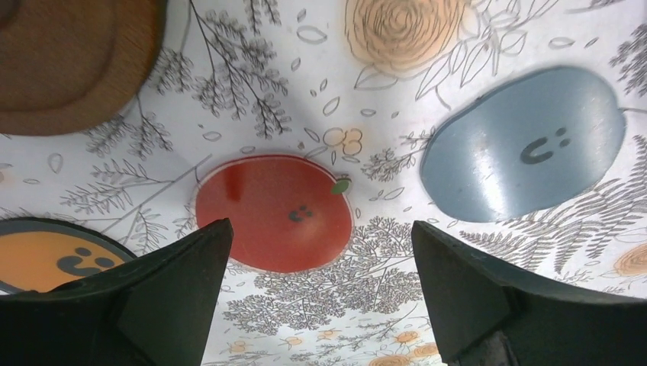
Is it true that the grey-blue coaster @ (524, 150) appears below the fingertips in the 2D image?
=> No.
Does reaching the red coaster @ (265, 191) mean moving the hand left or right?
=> Pretty sure it's left.
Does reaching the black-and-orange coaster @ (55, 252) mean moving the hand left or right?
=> Pretty sure it's left.
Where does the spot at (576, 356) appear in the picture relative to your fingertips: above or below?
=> In the picture, the spot at (576, 356) is below the fingertips.
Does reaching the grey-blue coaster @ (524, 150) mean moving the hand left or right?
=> Pretty sure it's right.
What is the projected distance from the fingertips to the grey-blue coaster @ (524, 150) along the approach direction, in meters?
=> 0.025 m.
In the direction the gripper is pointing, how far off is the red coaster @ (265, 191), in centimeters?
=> I'd say 1.6 cm.
